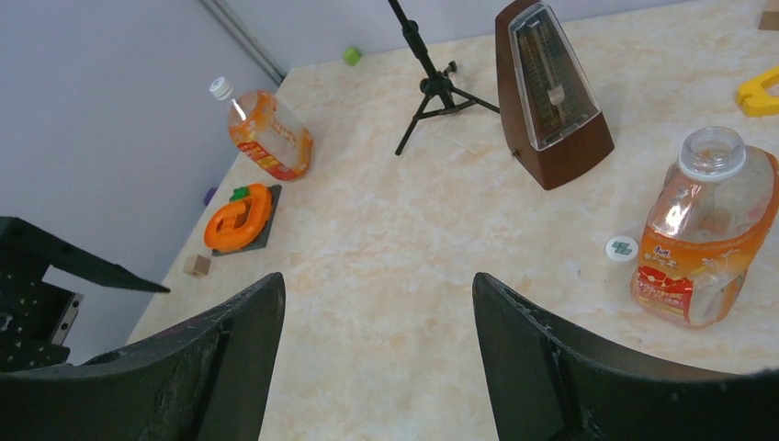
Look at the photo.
Operator: If the hand keeps moving straight where it points, how far until the fingertips are level with the bottle at (712, 213)? A rough figure will do. Spell it out.
Robot: Eight centimetres
Operator: Along the approach vector, what's the offset from the TCP to the metronome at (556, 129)? A rough figure will do. Spell it out.
Robot: Twenty-seven centimetres
Operator: Lateral offset direction of the metronome relative to the TCP: left or right?
Robot: Right
